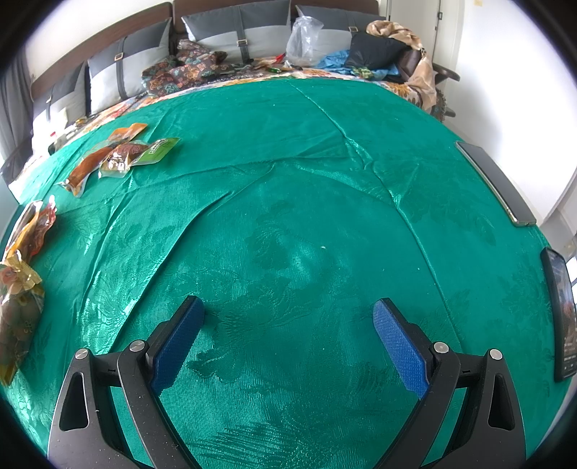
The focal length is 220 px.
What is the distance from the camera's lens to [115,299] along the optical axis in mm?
110

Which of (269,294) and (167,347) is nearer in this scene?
(167,347)

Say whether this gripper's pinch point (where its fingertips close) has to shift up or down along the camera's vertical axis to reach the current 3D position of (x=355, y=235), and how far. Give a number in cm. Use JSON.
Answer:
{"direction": "up", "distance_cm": 3.8}

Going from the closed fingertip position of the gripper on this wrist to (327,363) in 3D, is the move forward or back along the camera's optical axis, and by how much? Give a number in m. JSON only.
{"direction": "back", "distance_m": 0.036}

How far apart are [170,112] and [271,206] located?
31.2 centimetres

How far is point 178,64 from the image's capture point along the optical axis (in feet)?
2.458

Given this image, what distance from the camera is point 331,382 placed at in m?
0.088

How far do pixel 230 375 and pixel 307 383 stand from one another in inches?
1.46

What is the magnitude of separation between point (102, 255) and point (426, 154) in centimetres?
34.0

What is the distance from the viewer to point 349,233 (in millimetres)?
140

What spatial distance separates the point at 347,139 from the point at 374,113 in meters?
0.125

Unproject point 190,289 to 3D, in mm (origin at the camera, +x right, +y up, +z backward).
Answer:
(-55, -29, -117)

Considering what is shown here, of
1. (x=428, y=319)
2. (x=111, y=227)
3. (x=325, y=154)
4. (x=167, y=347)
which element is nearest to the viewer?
(x=167, y=347)

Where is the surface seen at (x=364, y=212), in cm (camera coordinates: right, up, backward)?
(5.7, 1.9, -15.1)

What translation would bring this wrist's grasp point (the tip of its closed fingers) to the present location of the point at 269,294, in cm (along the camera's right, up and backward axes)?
(-0.9, 0.7, 1.3)

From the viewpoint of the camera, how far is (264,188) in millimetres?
167

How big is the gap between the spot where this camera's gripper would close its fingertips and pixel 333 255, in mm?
38

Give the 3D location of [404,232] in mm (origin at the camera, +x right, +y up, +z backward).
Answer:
(83, 5, -141)

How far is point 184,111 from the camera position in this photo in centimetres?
29.8

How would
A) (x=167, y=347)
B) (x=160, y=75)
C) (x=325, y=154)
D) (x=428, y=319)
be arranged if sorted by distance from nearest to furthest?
(x=167, y=347) → (x=428, y=319) → (x=325, y=154) → (x=160, y=75)

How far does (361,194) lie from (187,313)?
0.470 ft

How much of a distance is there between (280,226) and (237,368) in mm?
90

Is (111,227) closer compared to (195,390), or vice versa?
(195,390)

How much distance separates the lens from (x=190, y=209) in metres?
0.156

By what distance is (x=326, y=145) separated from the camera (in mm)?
209

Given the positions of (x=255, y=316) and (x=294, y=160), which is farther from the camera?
(x=294, y=160)

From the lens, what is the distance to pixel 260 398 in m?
0.084
